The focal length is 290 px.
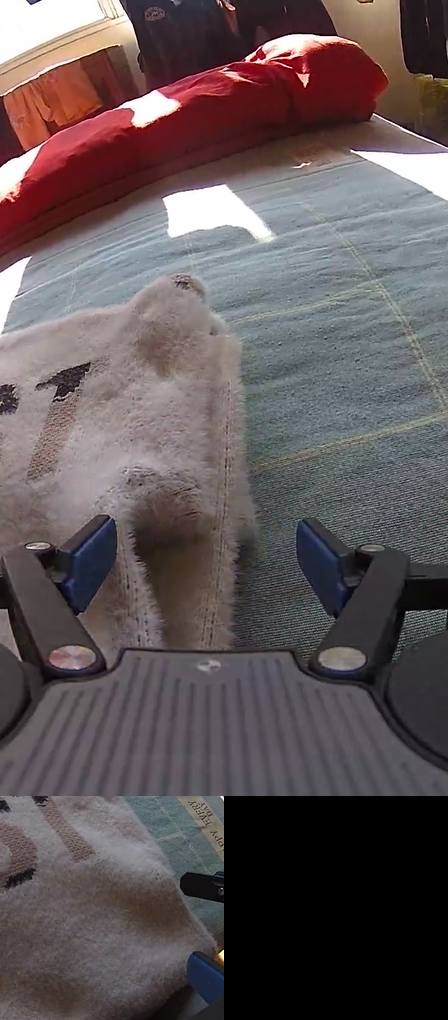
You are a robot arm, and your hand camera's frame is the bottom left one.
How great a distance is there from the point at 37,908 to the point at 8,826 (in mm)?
71

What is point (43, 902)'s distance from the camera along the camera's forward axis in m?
0.194

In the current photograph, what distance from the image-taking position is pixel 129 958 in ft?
0.664

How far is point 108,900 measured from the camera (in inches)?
8.57

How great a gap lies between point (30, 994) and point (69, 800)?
0.176 meters

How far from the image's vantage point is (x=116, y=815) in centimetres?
26.4

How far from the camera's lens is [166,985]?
0.672 ft

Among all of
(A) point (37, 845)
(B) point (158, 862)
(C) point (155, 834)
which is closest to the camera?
(A) point (37, 845)

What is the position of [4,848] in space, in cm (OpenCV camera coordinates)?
(-7.7, -4.2, 19.5)

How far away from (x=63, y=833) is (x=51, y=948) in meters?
0.098

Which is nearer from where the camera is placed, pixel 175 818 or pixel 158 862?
pixel 158 862

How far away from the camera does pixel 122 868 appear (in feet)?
0.760

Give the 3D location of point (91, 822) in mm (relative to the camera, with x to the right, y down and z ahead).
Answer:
(-18, -77, 253)

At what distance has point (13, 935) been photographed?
179 millimetres

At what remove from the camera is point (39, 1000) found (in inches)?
6.93

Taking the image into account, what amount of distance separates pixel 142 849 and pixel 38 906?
0.106 meters

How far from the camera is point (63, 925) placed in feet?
0.638

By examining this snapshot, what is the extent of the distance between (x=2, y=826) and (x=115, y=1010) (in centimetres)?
15.8

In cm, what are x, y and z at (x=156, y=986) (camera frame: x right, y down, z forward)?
(3.2, 5.6, 20.2)

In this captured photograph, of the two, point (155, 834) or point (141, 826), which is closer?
point (141, 826)

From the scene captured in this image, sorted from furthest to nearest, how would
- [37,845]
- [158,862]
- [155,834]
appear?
[155,834]
[158,862]
[37,845]

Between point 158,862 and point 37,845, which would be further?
point 158,862

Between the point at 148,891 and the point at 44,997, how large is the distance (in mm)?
113
